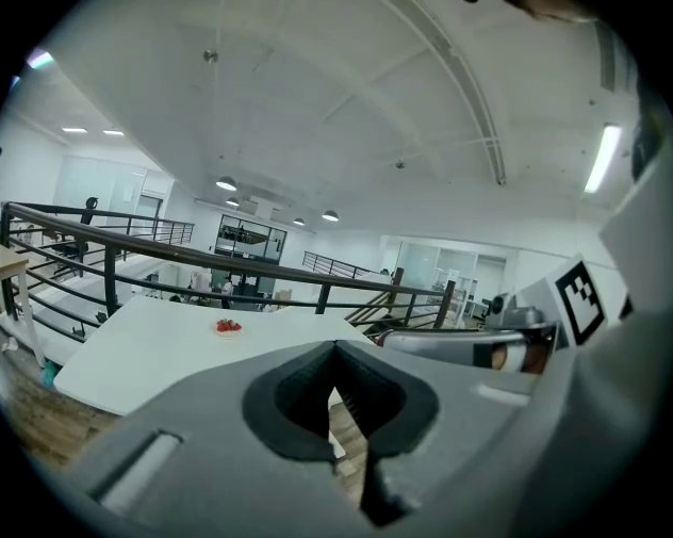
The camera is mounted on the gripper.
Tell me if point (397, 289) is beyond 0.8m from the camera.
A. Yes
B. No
A. Yes
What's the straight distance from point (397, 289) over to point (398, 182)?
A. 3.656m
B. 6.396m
A. 3.656m
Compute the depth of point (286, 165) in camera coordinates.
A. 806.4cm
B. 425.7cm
B. 425.7cm
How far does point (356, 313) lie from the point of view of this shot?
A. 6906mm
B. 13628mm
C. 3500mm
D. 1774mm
C. 3500mm
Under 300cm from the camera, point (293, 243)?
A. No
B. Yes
A. No
